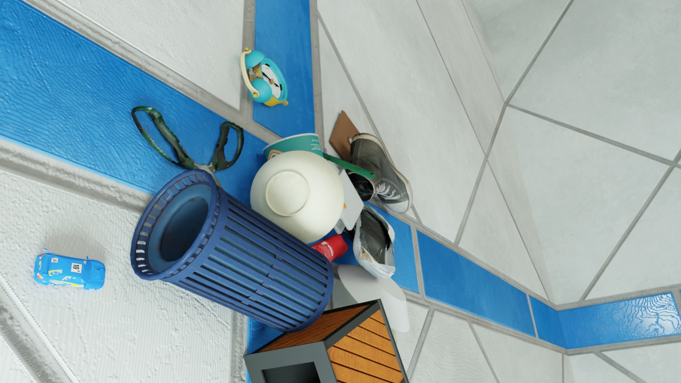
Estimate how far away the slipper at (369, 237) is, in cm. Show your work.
Edges: (370, 207), (372, 275)
Real size parallel to the image plane: about 13.5 cm
Size in pixels = sqrt((372 - 370)^2 + (275 - 207)^2) = 68 px
Focal length: about 490 px
Depth = focal length * real size / size in pixels = 490 * 13.5 / 68 = 97.3 cm
